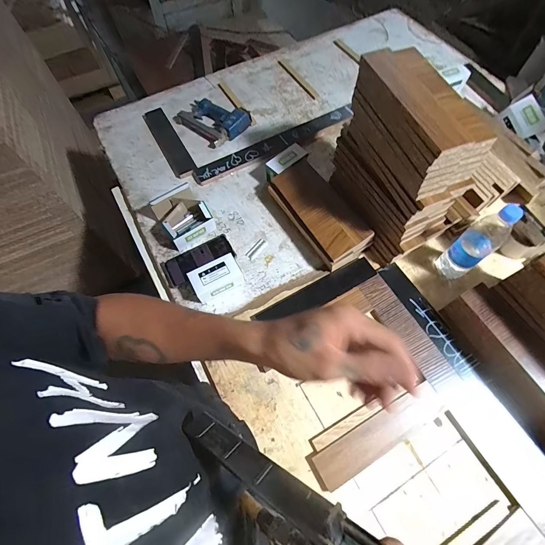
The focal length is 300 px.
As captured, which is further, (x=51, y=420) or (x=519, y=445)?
(x=519, y=445)

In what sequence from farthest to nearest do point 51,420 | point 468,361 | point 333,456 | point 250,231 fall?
point 250,231 > point 468,361 > point 333,456 > point 51,420

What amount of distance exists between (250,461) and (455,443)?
1.625 ft

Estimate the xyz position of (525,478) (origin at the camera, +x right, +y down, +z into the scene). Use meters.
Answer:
(0.448, 0.365, 0.539)

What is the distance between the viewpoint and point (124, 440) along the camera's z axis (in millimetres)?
229

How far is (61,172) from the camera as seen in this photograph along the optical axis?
1.147m

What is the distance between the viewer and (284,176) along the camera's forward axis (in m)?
0.773

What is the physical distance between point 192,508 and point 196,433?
66mm

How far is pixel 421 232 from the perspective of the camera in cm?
66.7

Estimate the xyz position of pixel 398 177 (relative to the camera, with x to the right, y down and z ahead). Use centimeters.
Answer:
(24.7, -18.6, 59.4)

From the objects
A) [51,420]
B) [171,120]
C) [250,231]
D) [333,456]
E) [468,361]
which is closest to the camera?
[51,420]

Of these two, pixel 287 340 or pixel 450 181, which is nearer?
pixel 287 340

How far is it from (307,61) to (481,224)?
88.1 cm

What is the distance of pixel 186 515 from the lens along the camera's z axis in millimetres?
241

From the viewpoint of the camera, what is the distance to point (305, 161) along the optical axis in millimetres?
803

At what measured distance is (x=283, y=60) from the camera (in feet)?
3.602

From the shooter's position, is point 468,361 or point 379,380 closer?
point 379,380

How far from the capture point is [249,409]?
1.968 ft

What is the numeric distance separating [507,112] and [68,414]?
1185 mm

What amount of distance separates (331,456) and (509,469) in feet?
1.042

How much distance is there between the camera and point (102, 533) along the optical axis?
0.589 ft

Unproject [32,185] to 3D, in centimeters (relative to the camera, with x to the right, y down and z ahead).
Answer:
(-69.8, -25.3, 88.2)

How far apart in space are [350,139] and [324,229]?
0.223m
